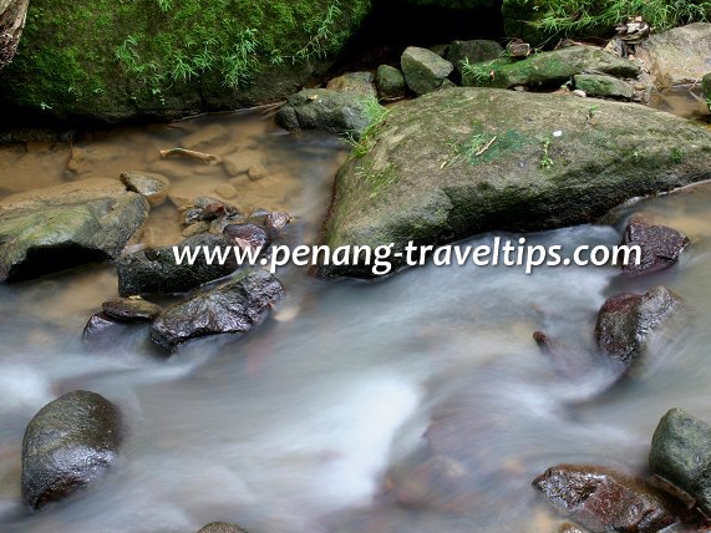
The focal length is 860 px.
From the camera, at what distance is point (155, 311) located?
193 inches

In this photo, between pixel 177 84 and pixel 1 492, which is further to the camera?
pixel 177 84

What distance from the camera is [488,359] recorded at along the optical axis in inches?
177

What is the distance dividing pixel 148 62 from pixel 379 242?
2612mm

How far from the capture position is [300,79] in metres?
6.89

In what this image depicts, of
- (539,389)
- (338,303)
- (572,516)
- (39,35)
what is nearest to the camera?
(572,516)

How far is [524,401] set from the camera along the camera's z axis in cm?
422

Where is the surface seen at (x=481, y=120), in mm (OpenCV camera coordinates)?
(815, -948, 5517)

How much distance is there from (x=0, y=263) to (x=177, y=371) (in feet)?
4.76

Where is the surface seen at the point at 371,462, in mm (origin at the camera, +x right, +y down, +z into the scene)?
(78, 920, 4040)

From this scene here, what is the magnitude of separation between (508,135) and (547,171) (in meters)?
0.37

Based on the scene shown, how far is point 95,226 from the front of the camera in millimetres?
5421

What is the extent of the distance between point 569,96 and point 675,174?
3.03 feet

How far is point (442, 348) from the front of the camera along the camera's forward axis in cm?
467

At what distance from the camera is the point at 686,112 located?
20.4 feet

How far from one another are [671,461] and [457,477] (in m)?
0.94

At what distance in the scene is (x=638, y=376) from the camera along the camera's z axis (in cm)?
424

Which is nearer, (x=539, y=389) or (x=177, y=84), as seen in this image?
(x=539, y=389)

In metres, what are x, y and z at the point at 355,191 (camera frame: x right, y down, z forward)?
(0.00, -0.48, 5.49)

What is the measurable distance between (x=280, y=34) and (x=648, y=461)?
436 centimetres

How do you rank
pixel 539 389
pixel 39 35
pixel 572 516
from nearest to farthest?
pixel 572 516, pixel 539 389, pixel 39 35

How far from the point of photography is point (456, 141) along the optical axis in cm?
540
